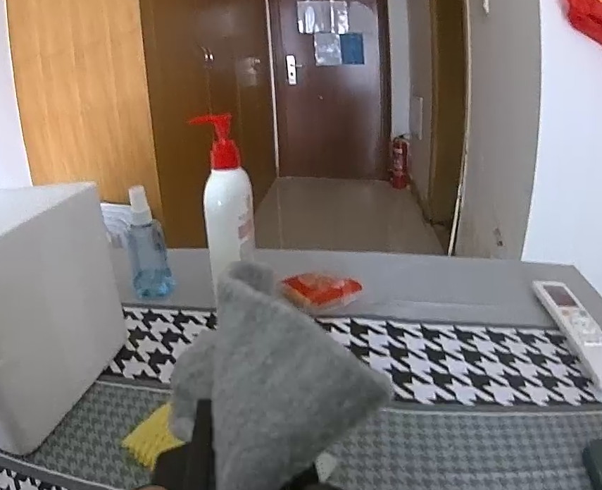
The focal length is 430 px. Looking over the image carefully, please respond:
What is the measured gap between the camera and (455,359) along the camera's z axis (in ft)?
1.205

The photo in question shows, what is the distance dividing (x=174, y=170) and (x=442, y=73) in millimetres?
1834

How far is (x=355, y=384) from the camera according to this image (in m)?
0.075

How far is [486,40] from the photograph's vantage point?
60.76 inches

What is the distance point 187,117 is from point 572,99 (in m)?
1.469

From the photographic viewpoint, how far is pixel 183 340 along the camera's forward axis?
15.60 inches

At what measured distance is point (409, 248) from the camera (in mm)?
2507

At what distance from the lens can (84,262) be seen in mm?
318

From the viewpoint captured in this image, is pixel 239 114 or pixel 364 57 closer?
pixel 239 114

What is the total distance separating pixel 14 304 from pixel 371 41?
3809 mm

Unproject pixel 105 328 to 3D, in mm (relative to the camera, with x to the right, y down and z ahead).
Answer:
(-174, 73, 351)

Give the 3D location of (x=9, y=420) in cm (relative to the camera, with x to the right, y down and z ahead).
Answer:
(-19.8, 11.7, 22.9)

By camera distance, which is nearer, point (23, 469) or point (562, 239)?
point (23, 469)

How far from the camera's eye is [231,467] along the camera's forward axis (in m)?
0.078

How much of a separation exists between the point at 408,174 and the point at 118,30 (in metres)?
2.847

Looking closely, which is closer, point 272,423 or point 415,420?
point 272,423

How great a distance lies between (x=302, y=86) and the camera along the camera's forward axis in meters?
3.690
